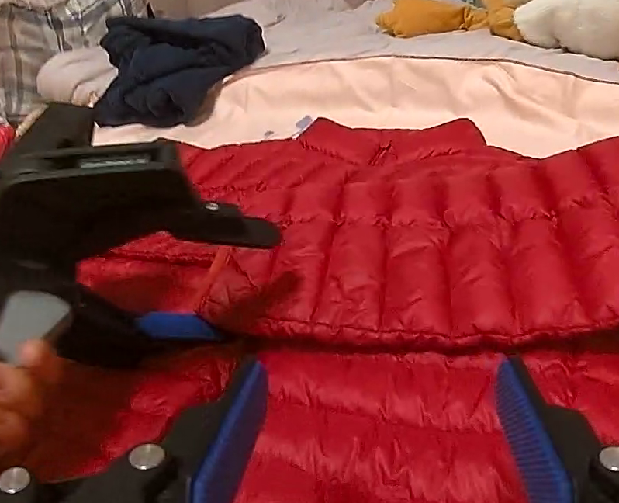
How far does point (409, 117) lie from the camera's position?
58.4 cm

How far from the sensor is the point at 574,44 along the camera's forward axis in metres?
0.606

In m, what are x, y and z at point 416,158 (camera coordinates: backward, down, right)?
(-0.419, -0.084, 0.095)

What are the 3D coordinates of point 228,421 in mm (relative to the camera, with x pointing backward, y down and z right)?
(-95, 35, -18)

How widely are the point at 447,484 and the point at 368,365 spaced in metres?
0.074

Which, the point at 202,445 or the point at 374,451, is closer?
the point at 202,445

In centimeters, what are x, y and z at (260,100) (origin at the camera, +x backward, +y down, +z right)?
(-70.3, -22.8, -7.9)

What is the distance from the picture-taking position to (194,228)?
197mm

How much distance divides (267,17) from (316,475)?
4.112 ft

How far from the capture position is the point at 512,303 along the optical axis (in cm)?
21.3

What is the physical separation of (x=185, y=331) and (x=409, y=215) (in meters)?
0.147

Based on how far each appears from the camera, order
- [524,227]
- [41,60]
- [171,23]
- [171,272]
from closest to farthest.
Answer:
[524,227]
[171,272]
[171,23]
[41,60]

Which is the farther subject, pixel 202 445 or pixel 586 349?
pixel 586 349

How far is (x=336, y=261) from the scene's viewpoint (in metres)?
0.264

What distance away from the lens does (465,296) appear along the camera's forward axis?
0.221 m

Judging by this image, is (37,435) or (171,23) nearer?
(37,435)

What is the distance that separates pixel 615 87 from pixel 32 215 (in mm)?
606

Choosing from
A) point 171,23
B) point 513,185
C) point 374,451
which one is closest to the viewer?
point 374,451

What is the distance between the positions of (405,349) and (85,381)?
0.579 ft

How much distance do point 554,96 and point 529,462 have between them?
1.784 feet

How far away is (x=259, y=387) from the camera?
0.380 ft

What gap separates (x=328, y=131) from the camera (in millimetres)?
489

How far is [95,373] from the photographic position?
247 millimetres
